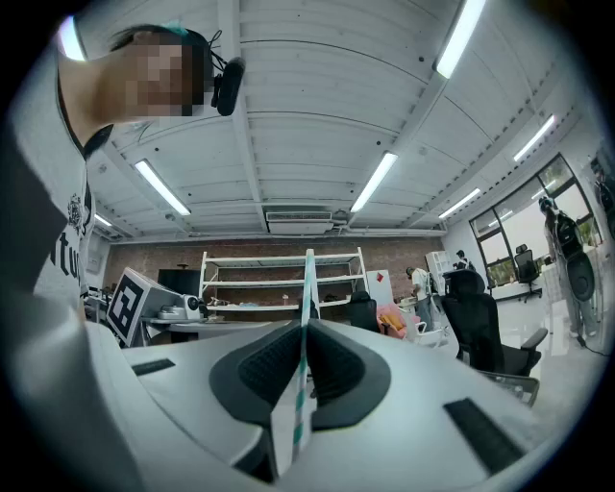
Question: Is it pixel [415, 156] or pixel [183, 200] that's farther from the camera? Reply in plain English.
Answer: Of pixel [415, 156] and pixel [183, 200], the one with the larger depth is pixel [183, 200].

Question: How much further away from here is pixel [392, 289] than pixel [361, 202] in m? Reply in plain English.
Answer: Relative to the camera, pixel [392, 289] is deeper than pixel [361, 202] by 1.00 m.

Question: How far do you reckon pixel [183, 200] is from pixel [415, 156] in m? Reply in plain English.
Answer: Going straight from pixel [183, 200] to pixel [415, 156] covers 4.11 m.

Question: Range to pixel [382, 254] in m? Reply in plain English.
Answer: The distance from the camera to pixel [382, 254] is 3.57 m.

